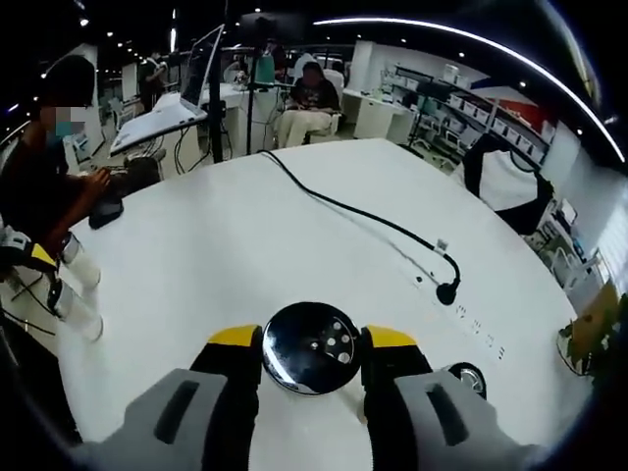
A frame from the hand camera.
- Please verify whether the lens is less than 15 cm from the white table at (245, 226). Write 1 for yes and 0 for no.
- 0
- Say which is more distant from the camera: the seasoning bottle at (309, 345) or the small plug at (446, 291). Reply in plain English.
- Farther: the small plug
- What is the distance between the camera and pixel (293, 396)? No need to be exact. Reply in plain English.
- That's 16 cm.
